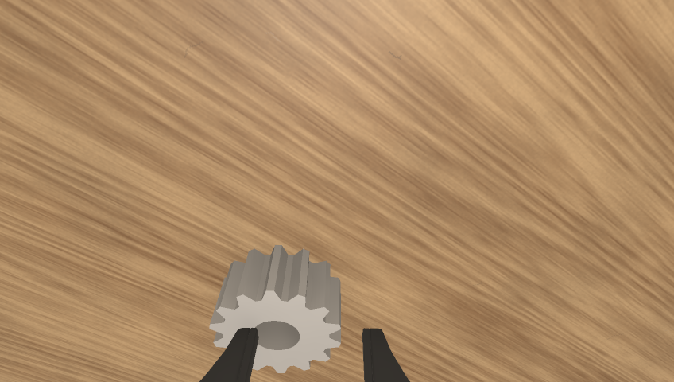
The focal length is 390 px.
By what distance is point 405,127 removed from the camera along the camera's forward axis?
97mm

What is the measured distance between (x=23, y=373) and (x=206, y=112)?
146 millimetres

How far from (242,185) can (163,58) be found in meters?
0.036

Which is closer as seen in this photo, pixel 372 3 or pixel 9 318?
pixel 372 3

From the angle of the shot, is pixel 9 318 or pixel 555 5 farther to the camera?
pixel 9 318

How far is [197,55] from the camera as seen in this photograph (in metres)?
0.087

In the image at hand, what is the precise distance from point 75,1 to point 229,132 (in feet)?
0.132

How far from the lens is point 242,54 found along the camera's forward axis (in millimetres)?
87

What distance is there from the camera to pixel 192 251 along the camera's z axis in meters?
0.120

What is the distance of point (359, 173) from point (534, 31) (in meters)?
0.051

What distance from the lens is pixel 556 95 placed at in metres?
0.093

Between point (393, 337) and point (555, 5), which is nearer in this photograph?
point (555, 5)

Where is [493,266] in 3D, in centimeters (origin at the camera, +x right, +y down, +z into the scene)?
(5.0, 2.4, 12.4)

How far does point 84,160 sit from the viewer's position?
4.03 inches

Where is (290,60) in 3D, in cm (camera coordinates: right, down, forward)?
(-1.0, -2.9, 8.8)

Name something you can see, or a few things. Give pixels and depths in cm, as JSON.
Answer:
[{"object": "gear", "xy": [284, 301], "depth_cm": 10.6}]

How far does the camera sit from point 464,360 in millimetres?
152

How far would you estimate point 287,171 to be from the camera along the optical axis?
4.11 inches
